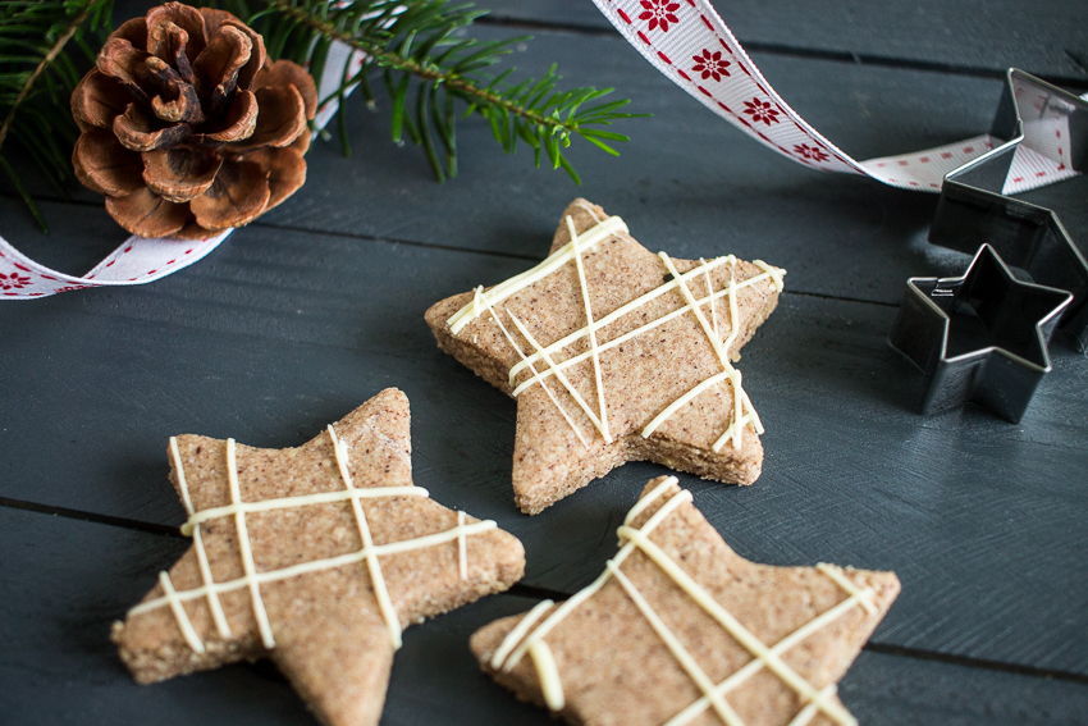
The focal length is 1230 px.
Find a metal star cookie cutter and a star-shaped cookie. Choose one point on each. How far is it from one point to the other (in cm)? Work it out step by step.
Metal star cookie cutter: at (979, 336), depth ≈ 23.0 cm
Star-shaped cookie: at (616, 356), depth ≈ 22.0 cm
Difference in the image plane ≈ 6.9 cm
Depth difference = 23.0 - 22.0 = 1.0 cm
Total distance = √(difference in the image plane² + depth difference²) = √(6.9² + 1.0²) = 7.0 cm
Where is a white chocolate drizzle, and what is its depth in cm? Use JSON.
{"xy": [302, 567], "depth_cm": 19.6}
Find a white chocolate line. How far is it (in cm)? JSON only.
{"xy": [325, 564], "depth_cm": 19.7}
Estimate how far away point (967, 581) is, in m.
0.205
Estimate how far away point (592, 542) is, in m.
0.211
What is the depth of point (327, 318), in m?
0.241
